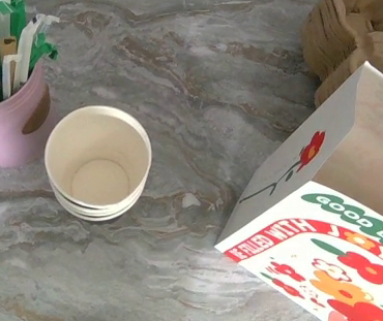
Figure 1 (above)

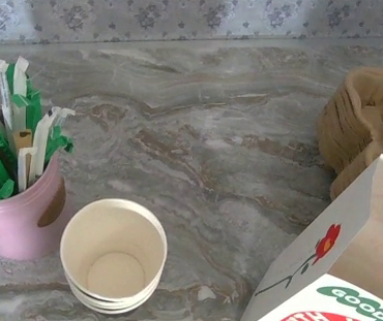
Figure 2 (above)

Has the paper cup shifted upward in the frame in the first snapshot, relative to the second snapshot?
yes
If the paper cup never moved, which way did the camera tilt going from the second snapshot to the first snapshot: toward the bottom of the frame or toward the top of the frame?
toward the bottom of the frame
